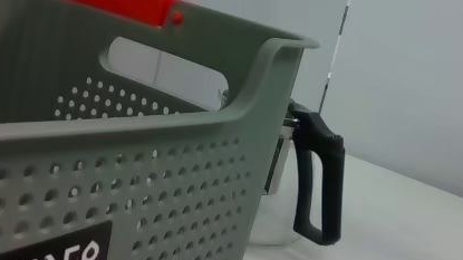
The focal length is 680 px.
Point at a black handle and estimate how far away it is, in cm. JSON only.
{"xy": [311, 134], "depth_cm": 55.8}
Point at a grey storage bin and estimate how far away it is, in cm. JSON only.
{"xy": [92, 237], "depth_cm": 26.3}
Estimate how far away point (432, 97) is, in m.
0.924
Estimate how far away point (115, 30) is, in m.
0.476
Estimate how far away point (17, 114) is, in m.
0.490
